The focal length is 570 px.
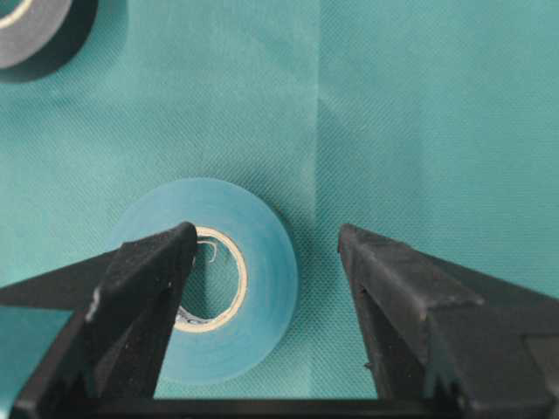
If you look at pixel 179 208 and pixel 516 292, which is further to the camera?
pixel 179 208

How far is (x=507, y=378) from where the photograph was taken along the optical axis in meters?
0.078

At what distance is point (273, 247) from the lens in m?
0.204

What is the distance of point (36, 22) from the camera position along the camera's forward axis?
0.735 feet

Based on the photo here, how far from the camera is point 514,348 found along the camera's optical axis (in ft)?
0.260

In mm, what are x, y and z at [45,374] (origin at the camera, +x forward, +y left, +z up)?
(77, 31, -21)

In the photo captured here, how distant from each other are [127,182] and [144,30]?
2.55 inches

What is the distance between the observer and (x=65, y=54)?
0.773ft

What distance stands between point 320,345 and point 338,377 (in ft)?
0.044

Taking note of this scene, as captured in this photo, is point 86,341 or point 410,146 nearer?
point 86,341

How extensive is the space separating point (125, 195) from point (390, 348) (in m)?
0.142

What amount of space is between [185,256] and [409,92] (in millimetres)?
118

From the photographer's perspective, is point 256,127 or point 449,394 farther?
point 256,127

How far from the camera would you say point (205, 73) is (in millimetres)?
230

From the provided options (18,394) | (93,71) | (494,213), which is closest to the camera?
(18,394)

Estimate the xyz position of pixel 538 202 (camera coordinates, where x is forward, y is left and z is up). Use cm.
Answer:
(20.4, -9.4, 0.5)

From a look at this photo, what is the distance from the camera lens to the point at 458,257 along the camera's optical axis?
20.6cm

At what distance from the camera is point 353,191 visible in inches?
8.46

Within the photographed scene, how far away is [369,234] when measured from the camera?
0.137 m

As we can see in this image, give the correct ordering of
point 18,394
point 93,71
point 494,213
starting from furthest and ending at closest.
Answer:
point 93,71 > point 494,213 > point 18,394

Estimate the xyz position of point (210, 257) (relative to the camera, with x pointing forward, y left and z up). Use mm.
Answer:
(220, 25, -16)

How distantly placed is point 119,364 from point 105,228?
118mm

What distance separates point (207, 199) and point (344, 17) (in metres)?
0.090
